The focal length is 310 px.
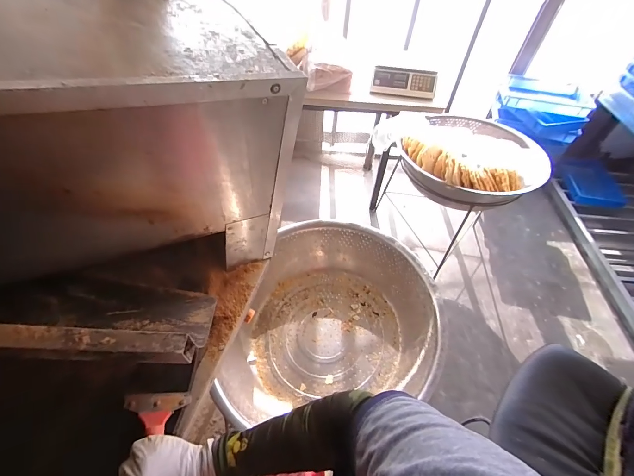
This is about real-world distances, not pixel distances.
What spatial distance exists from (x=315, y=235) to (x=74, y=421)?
76.0 centimetres

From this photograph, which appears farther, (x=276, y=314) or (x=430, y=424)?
(x=276, y=314)

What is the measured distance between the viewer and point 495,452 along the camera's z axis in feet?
0.68

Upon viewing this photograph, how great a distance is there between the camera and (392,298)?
1.03 metres

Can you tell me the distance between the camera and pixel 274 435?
0.39 metres

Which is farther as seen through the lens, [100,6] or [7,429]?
[7,429]

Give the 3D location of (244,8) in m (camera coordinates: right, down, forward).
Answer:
(-0.443, -1.406, 1.873)

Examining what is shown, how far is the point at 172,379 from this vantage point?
0.52 m

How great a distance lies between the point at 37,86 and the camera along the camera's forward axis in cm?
29.6

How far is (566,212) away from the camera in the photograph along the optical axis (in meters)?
2.28

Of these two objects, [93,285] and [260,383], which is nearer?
[93,285]

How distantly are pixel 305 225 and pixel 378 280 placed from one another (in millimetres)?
322

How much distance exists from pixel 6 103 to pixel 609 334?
2351mm

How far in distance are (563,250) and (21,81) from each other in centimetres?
268.7

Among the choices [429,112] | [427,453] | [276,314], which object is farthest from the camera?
[429,112]

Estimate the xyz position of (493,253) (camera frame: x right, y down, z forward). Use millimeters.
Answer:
(1159, 99, 2013)

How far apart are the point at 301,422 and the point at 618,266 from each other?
235.6 cm

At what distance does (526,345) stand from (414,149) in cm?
114.2

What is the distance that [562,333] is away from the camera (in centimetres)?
160.2

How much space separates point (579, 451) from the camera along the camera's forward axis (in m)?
0.64

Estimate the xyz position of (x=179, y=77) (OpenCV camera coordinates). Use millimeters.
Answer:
(-160, -186, 355)

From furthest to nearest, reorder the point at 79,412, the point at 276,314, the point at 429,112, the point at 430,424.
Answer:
the point at 429,112 > the point at 276,314 > the point at 79,412 > the point at 430,424

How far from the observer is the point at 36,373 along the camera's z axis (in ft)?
1.75
